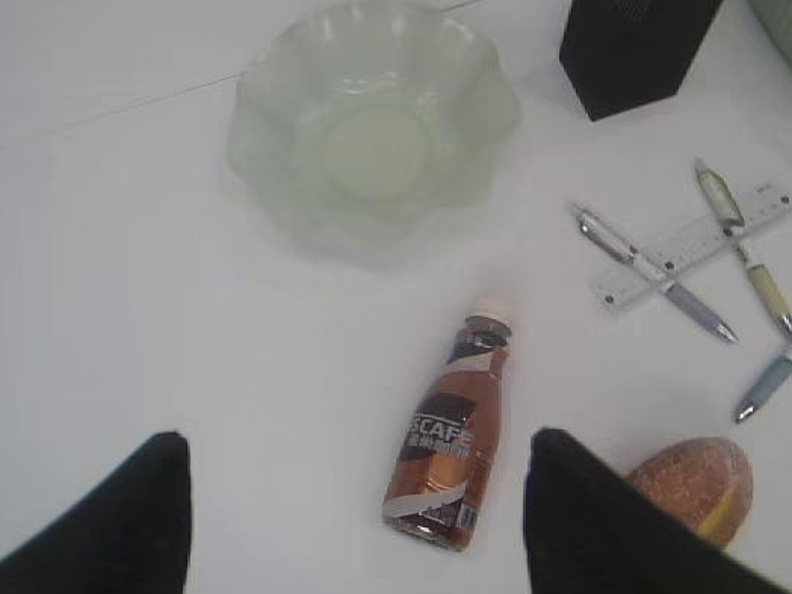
[request] What lateral correction lines the TCP up with the bread at [700, 479]?
[reply] right: 19.9cm
[request] How far must you still advance to be level with the bottle at [431, 502]?
[reply] approx. 26.6cm
[request] In this picture, the bottle at [431, 502] is left of the gripper or right?
[reply] right
